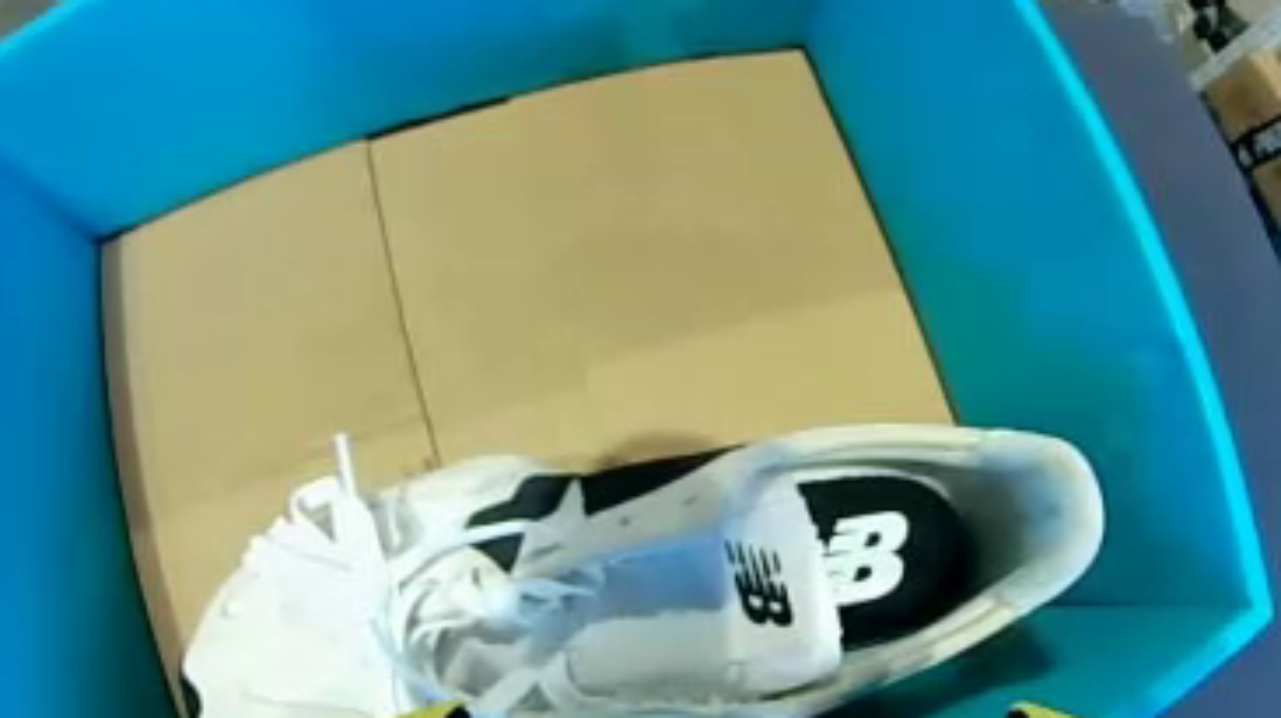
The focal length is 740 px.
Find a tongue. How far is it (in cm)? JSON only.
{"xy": [719, 611], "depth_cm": 17.9}
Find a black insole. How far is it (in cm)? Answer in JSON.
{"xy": [897, 548], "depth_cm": 25.1}
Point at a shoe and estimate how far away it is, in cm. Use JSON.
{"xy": [635, 611], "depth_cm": 18.0}
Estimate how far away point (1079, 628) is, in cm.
23.9
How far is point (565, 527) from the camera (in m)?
0.190
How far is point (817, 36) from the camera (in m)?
0.314
